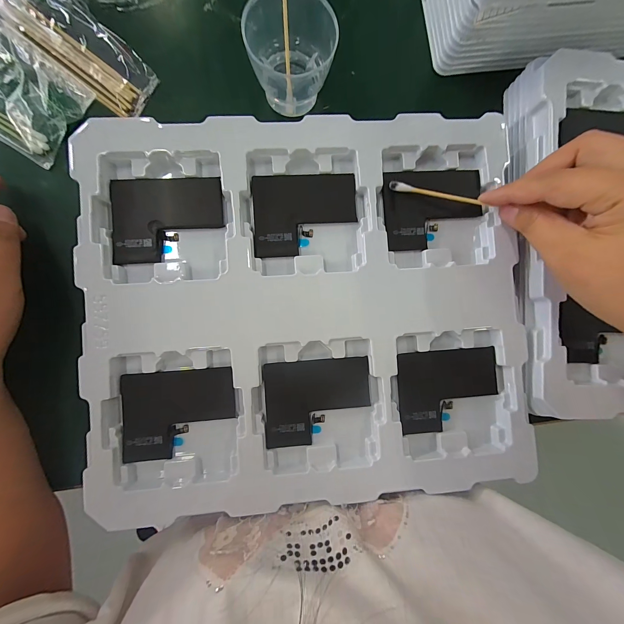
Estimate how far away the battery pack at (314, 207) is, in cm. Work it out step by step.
Edge pixels: (253, 216), (357, 216)
Physical size ≈ 7.9 cm
Size in the image = 357 - 253 = 104 px
Focal length ≈ 270 px
Distance = focal length × physical size / size in the image = 270 × 7.9 / 104 = 20.5 cm
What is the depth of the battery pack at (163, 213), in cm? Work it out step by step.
Edge pixels: (111, 221), (224, 221)
Physical size ≈ 8.2 cm
Size in the image = 224 - 111 = 113 px
Distance = focal length × physical size / size in the image = 270 × 8.2 / 113 = 19.6 cm
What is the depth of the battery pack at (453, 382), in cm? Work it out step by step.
Edge pixels: (397, 391), (498, 391)
Physical size ≈ 7.7 cm
Size in the image = 498 - 397 = 101 px
Distance = focal length × physical size / size in the image = 270 × 7.7 / 101 = 20.6 cm
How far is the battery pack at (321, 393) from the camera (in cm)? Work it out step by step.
Edge pixels: (264, 402), (371, 402)
Physical size ≈ 7.8 cm
Size in the image = 371 - 264 = 107 px
Distance = focal length × physical size / size in the image = 270 × 7.8 / 107 = 19.7 cm
